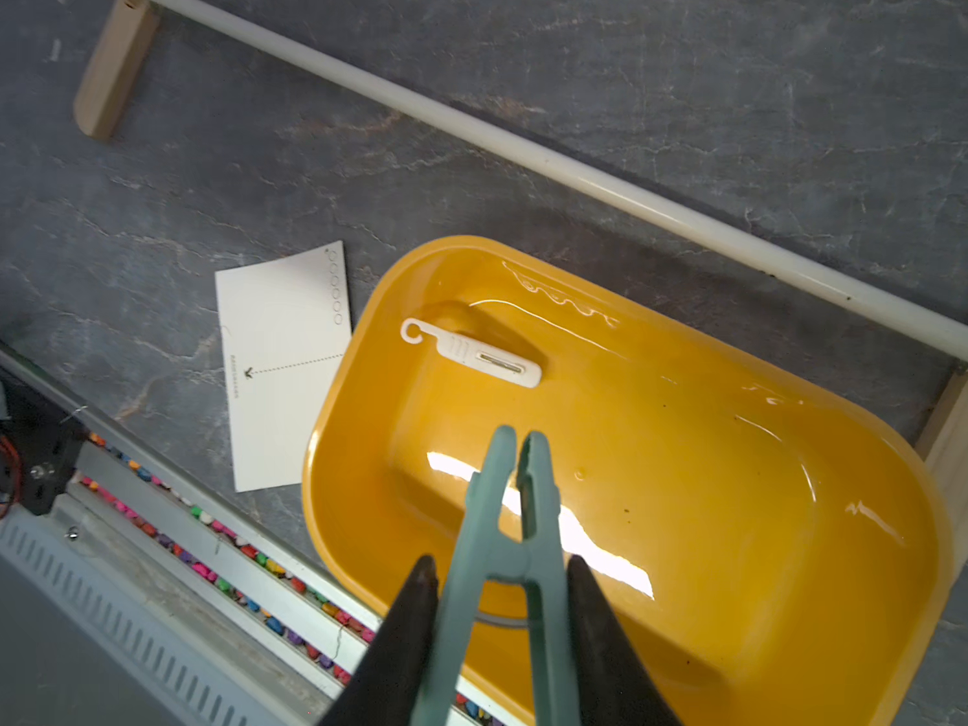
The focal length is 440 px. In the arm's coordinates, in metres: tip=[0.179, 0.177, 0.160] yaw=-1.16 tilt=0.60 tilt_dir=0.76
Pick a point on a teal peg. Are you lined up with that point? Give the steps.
Teal peg: pixel (485, 500)
Where the gripper would land if lowered straight down: (498, 585)
Offset right in the image ≈ -0.001 m
Offset up in the image ≈ 0.018 m
Image right, in the arm's axes = (cos(yaw), sin(yaw)) = (cos(-1.16), sin(-1.16)) = (0.399, -0.917)
Image up, in the arm's axes = (-sin(yaw), cos(yaw)) = (0.917, 0.399)
Move = offset right × image right + offset up × image up = -0.001 × (0.399, -0.917) + 0.018 × (0.917, 0.399) = (0.016, 0.008) m
Goal = tip + move = (0.179, 0.177) + (0.016, 0.008) = (0.195, 0.185) m
Distance to move = √(0.016² + 0.008²) = 0.018 m
Lined up (within 0.02 m)? 0.018 < 0.02, so yes
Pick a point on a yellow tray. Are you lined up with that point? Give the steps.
Yellow tray: pixel (307, 484)
Where the gripper would land if lowered straight down: (498, 585)
Offset right in the image ≈ -0.112 m
Offset up in the image ≈ -0.004 m
Image right, in the arm's axes = (cos(yaw), sin(yaw)) = (cos(-1.16), sin(-1.16)) = (0.399, -0.917)
Image up, in the arm's axes = (-sin(yaw), cos(yaw)) = (0.917, 0.399)
Move = offset right × image right + offset up × image up = -0.112 × (0.399, -0.917) + (-0.004) × (0.917, 0.399) = (-0.048, 0.101) m
Goal = tip + move = (0.179, 0.177) + (-0.048, 0.101) = (0.131, 0.278) m
Distance to move = √((-0.048)² + 0.101²) = 0.112 m
Lined up (within 0.02 m)? 0.112 ≥ 0.02, so no
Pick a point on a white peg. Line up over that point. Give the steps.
White peg: pixel (476, 356)
Where the gripper would land if lowered straight down: (498, 585)
Offset right in the image ≈ -0.041 m
Offset up in the image ≈ 0.055 m
Image right, in the arm's axes = (cos(yaw), sin(yaw)) = (cos(-1.16), sin(-1.16)) = (0.399, -0.917)
Image up, in the arm's axes = (-sin(yaw), cos(yaw)) = (0.917, 0.399)
Move = offset right × image right + offset up × image up = -0.041 × (0.399, -0.917) + 0.055 × (0.917, 0.399) = (0.034, 0.060) m
Goal = tip + move = (0.179, 0.177) + (0.034, 0.060) = (0.213, 0.237) m
Distance to move = √(0.034² + 0.060²) = 0.069 m
Lined up before the move (within 0.02 m)? 0.069 ≥ 0.02, so no
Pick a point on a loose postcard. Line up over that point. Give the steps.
Loose postcard: pixel (280, 368)
Where the gripper would land if lowered straight down: (498, 585)
Offset right in the image ≈ -0.184 m
Offset up in the image ≈ 0.049 m
Image right, in the arm's axes = (cos(yaw), sin(yaw)) = (cos(-1.16), sin(-1.16)) = (0.399, -0.917)
Image up, in the arm's axes = (-sin(yaw), cos(yaw)) = (0.917, 0.399)
Move = offset right × image right + offset up × image up = -0.184 × (0.399, -0.917) + 0.049 × (0.917, 0.399) = (-0.028, 0.188) m
Goal = tip + move = (0.179, 0.177) + (-0.028, 0.188) = (0.151, 0.365) m
Distance to move = √((-0.028)² + 0.188²) = 0.190 m
Lined up before the move (within 0.02 m)? 0.190 ≥ 0.02, so no
